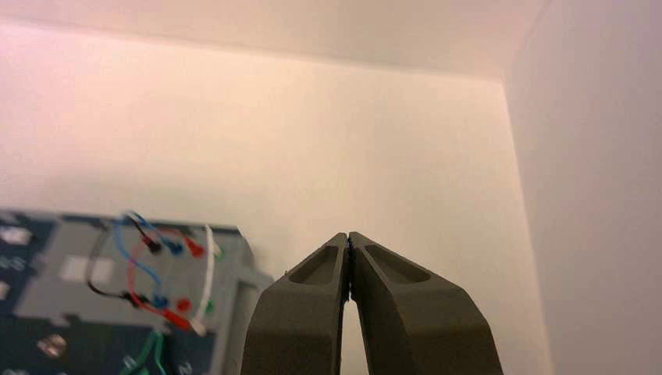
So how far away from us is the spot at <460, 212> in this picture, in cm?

48.8 cm

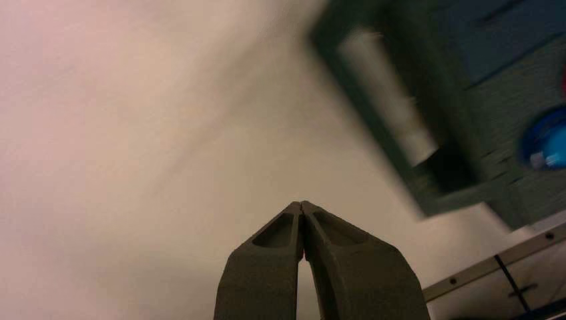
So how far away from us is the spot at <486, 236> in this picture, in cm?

29.4 cm

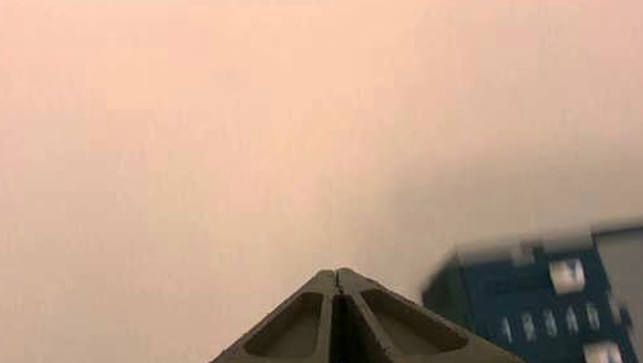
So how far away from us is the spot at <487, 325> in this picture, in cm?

36.8 cm

